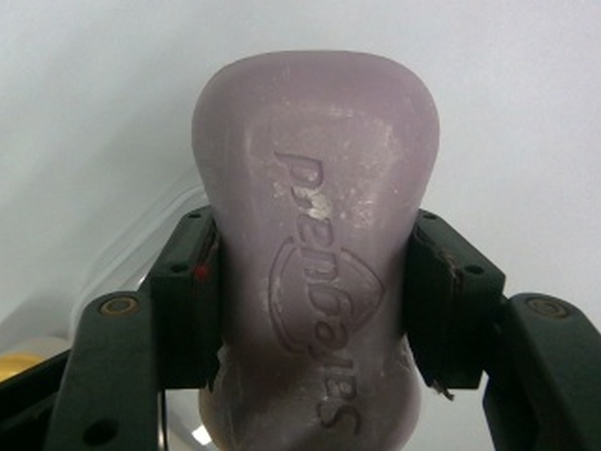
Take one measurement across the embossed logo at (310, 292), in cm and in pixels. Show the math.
True span ~ 2.3 cm
Endpoints: (268, 290), (383, 297)
Span in the image = sqrt((383 - 268)**2 + (297 - 290)**2) = 115 px
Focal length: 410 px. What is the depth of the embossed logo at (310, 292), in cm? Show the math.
Distance from the camera = focal length * true span / span in the image = 410 * 2.3 / 115 = 8.2 cm
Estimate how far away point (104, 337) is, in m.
0.06
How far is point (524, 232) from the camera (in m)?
0.18
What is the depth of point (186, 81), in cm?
16.8
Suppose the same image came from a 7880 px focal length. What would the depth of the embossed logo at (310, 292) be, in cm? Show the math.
Distance from the camera = focal length * true span / span in the image = 7880 * 2.3 / 115 = 157.6 cm
